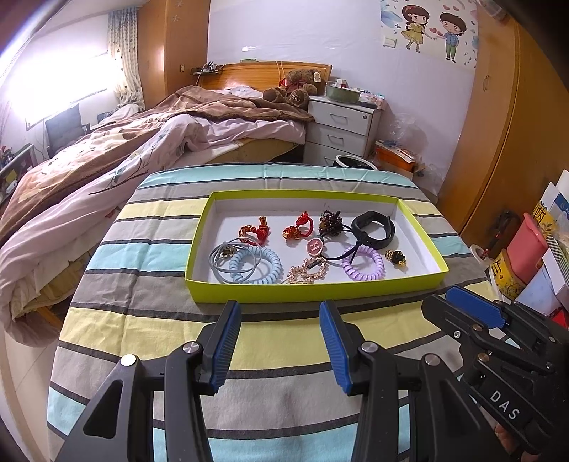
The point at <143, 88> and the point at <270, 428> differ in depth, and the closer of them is the point at <270, 428>.
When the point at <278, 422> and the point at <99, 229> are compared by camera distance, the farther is the point at <99, 229>.
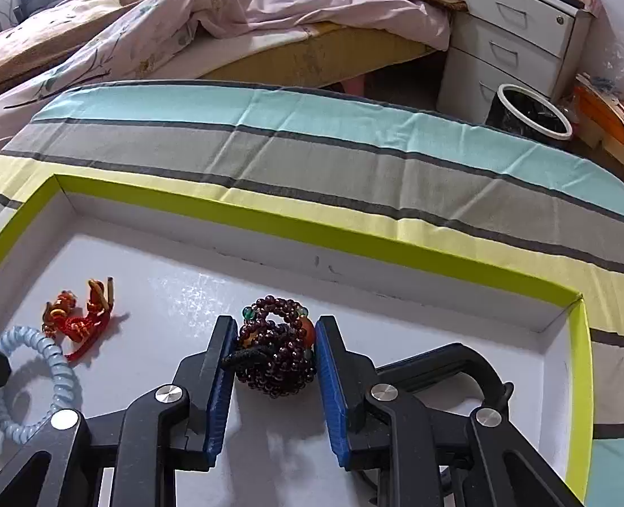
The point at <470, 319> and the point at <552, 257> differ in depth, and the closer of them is the point at <470, 319>.
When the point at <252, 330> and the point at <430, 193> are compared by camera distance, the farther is the point at <430, 193>.
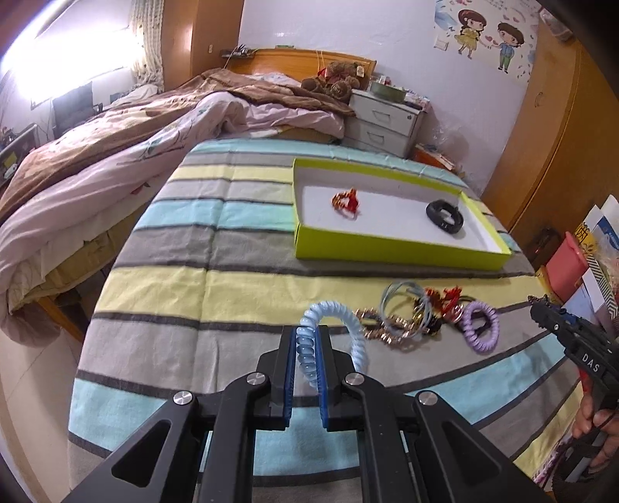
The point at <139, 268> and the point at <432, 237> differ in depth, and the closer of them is the point at <139, 268>.
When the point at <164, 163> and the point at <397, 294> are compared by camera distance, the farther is the point at <164, 163>.
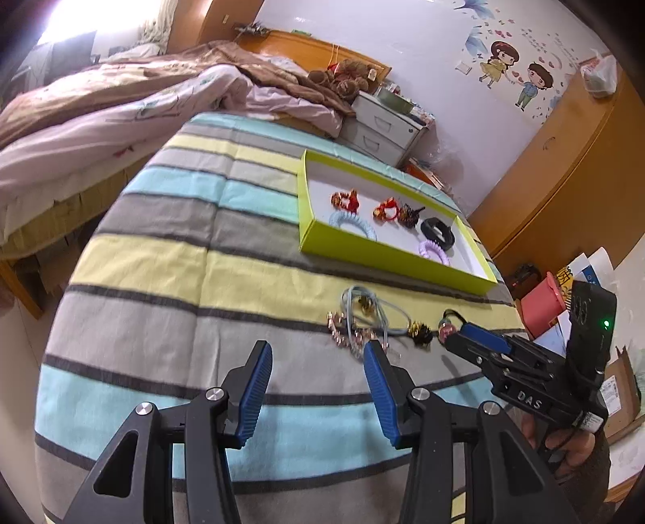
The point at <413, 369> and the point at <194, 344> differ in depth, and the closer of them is the point at <194, 344>.
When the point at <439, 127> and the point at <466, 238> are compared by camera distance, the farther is the point at <439, 127>.
